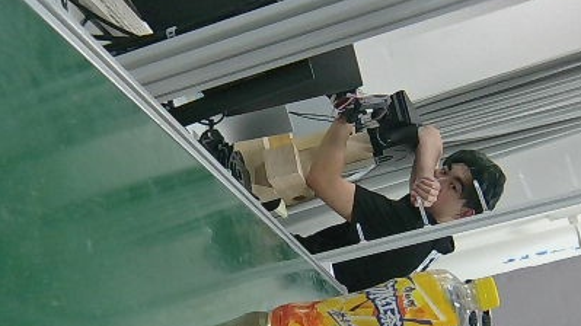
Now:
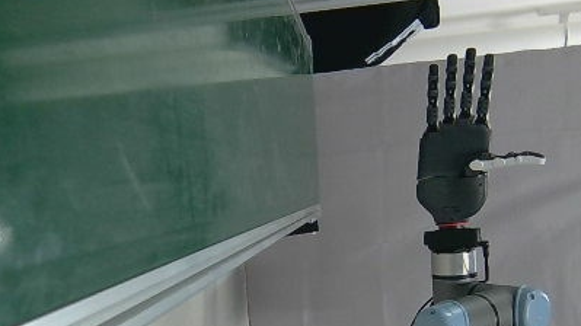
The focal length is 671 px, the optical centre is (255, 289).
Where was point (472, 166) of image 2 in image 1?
out of view
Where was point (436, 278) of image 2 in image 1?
out of view
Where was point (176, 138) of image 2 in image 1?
out of view
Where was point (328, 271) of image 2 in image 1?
out of view
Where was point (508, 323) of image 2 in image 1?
out of view
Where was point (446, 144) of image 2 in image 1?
out of view
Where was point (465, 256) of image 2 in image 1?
out of view
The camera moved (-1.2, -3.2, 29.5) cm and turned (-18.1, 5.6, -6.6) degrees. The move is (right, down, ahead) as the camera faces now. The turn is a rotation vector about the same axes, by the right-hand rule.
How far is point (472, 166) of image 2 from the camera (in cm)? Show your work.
Same point in image 1: out of view, so can't triangulate
Depth ≈ 105.5 cm
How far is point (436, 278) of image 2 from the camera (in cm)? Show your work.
Same point in image 1: out of view, so can't triangulate
Depth ≈ 111.7 cm
